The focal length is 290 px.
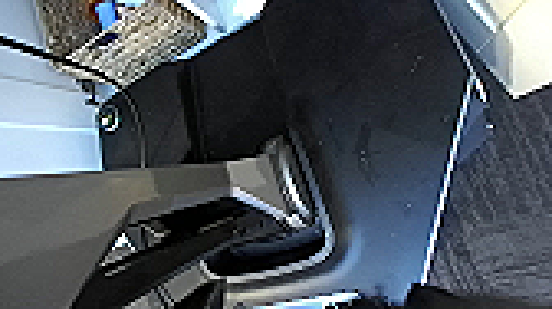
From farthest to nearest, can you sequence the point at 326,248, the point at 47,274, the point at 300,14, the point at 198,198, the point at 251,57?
the point at 251,57
the point at 300,14
the point at 326,248
the point at 198,198
the point at 47,274

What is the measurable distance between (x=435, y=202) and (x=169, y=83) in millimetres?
486

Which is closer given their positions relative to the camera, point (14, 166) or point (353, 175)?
point (353, 175)

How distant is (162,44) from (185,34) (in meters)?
0.060

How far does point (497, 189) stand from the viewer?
59.2cm

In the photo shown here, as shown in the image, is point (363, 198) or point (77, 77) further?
point (77, 77)

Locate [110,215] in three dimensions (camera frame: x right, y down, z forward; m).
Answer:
(-0.084, 0.031, 0.151)

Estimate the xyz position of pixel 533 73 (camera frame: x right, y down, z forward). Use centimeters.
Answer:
(41.7, -13.0, 44.6)

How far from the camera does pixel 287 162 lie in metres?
0.355

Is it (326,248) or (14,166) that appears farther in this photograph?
(14,166)

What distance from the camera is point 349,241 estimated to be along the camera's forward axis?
1.255 ft

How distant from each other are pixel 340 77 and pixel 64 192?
14.53 inches

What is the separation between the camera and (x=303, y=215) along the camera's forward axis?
1.161ft

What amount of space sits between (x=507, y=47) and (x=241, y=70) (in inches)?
17.07

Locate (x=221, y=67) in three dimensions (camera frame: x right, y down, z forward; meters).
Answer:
(-0.090, -0.173, 0.553)

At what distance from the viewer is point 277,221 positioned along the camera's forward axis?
33.2cm

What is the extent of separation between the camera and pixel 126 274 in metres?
0.159

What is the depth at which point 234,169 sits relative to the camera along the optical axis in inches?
11.15

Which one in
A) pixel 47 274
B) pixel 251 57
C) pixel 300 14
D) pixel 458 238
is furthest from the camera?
pixel 458 238

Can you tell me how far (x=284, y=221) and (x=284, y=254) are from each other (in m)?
0.123

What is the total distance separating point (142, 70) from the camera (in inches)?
29.87

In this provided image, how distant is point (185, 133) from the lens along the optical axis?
0.521 m

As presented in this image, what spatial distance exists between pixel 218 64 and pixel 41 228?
1.587 ft
